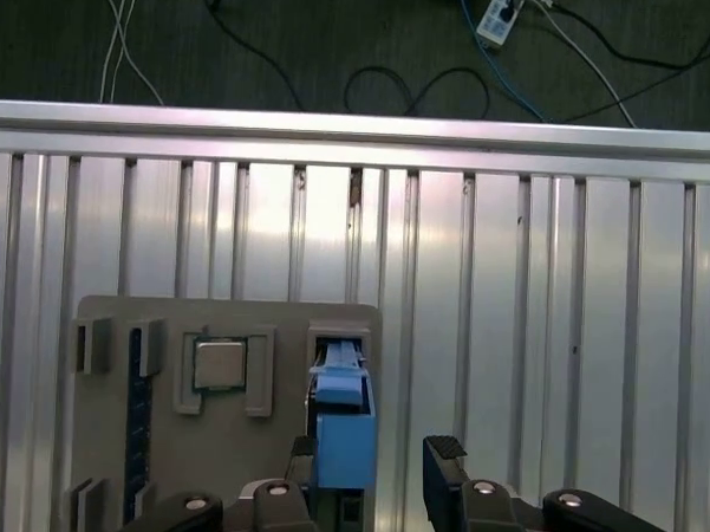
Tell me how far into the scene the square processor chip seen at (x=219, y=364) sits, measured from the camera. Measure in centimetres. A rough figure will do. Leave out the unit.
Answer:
31
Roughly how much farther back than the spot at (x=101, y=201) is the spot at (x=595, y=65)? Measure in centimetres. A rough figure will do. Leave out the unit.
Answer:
90
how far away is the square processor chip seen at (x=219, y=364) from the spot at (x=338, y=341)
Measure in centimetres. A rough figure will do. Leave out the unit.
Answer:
8
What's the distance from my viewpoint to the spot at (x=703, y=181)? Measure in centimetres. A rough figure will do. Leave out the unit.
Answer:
34
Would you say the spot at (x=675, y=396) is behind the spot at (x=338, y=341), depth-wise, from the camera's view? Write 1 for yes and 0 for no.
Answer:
1
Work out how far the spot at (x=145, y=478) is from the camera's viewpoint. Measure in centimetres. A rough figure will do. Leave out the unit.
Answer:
31
